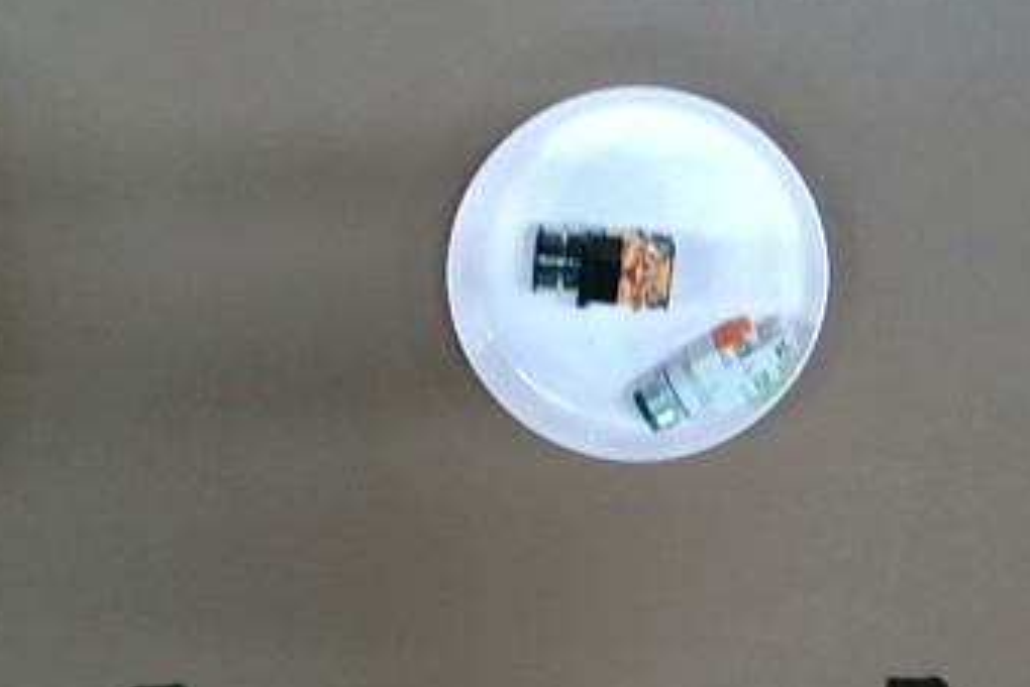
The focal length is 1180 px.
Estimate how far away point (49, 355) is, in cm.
60.1
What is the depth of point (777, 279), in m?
0.578
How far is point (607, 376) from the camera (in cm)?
59.4
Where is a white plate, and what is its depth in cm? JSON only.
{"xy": [652, 158], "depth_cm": 56.7}
